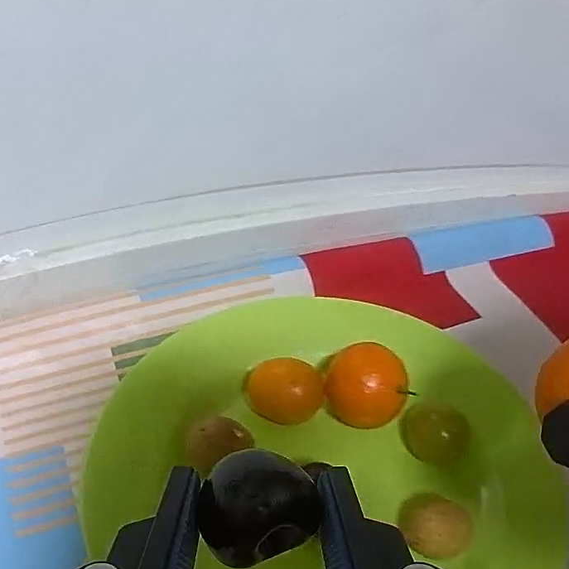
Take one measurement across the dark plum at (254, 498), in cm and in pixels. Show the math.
Actual span ≈ 2.5 cm
Edges: (239, 451), (274, 557)
Span in pixels = √((274 - 239)² + (557 - 451)²) = 112 px
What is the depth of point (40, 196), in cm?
24.1
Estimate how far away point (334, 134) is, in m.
0.284
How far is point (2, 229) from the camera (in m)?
0.244
